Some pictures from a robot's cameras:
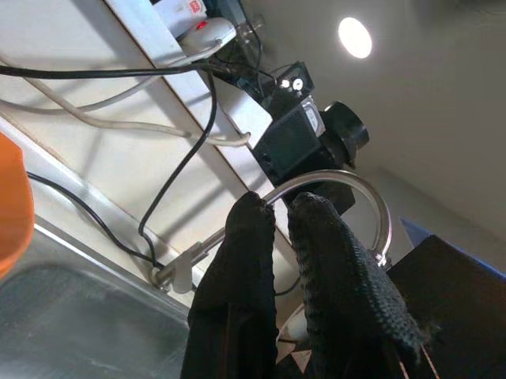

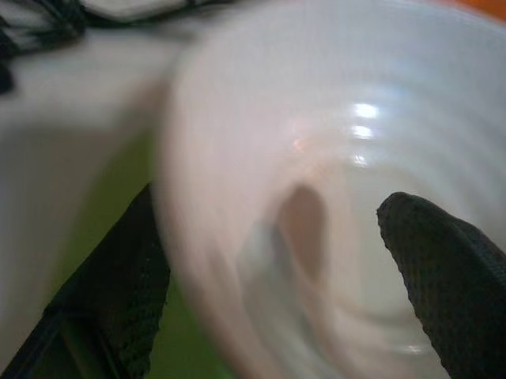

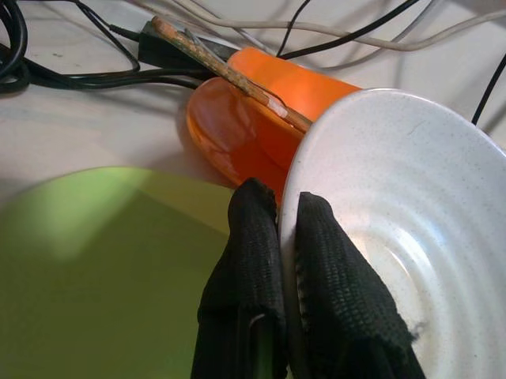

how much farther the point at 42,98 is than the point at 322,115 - 12.7 cm.
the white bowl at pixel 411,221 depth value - 16.8 cm.
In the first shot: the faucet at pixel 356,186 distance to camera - 42.4 cm.
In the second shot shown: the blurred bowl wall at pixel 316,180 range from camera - 12.8 cm.
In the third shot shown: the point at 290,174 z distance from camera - 8.7 cm.
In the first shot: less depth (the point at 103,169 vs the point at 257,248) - The point at 257,248.
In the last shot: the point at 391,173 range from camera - 16.2 cm.
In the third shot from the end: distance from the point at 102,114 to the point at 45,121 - 6.0 cm.
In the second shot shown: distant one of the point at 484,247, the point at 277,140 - The point at 277,140.
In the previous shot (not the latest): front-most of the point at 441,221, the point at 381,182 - The point at 441,221.
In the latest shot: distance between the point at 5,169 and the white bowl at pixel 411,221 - 22.2 cm.
